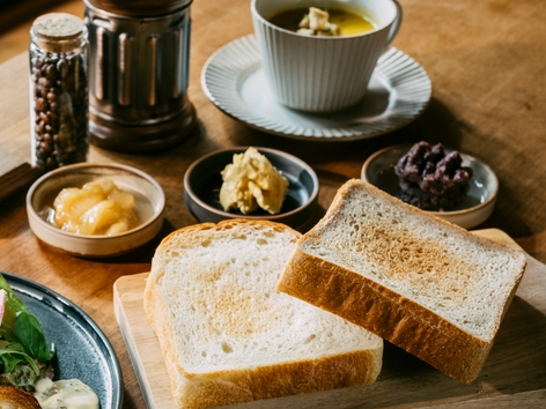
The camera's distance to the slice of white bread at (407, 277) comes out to 0.74 m.
